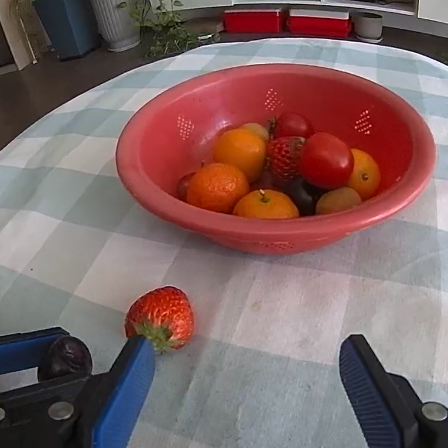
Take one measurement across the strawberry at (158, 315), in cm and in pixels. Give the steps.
Real span ≈ 3.2 cm
Opposite edges: (133, 303), (192, 332)
Span in pixels = √((192 - 133)² + (332 - 303)²) = 66 px
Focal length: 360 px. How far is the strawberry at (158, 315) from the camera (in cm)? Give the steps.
Distance from the camera = focal length · real span / span in pixels = 360 · 3.2 / 66 = 17.5 cm
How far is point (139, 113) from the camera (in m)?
0.231
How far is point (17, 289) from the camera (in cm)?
21.5
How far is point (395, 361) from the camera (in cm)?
16.3
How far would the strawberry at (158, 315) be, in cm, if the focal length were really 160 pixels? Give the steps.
Distance from the camera = focal length · real span / span in pixels = 160 · 3.2 / 66 = 7.8 cm
